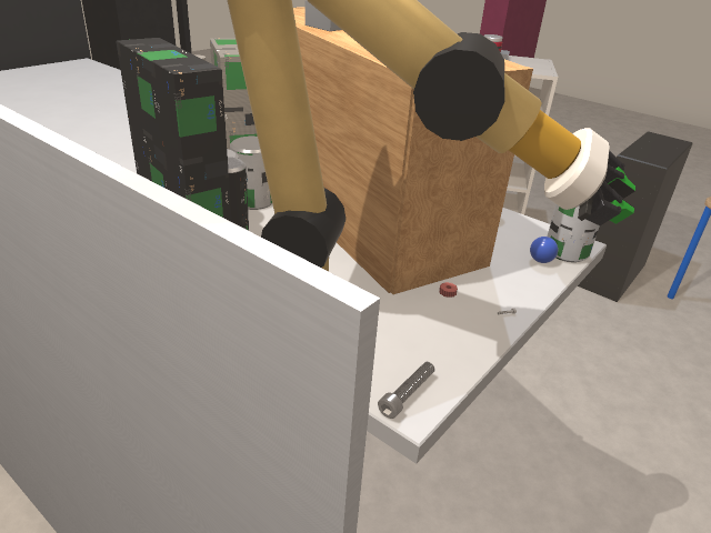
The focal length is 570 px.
<question>Is it the ball located at (x=543, y=250) or the box located at (x=177, y=121) that's farther from the camera? Answer in JSON.</question>
<answer>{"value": "ball"}</answer>
<question>Is it point (x=196, y=201) or point (x=610, y=162) that's farther from the camera? Answer in JSON.</question>
<answer>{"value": "point (x=196, y=201)"}</answer>
<question>Is it the bolt located at (x=403, y=391) or point (x=452, y=39) that's farther from the camera? Answer in JSON.</question>
<answer>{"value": "bolt located at (x=403, y=391)"}</answer>
<question>Is it point (x=489, y=258) or point (x=706, y=510) that's farther from the camera? Answer in JSON.</question>
<answer>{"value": "point (x=706, y=510)"}</answer>
<question>Is it point (x=118, y=109) or point (x=612, y=230) that's farther from the camera? Answer in JSON.</question>
<answer>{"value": "point (x=612, y=230)"}</answer>
<question>Now find how far the ball located at (x=543, y=250) is from the box located at (x=177, y=121). [inches] Answer in JSON.</question>
<answer>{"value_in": 22.0}</answer>
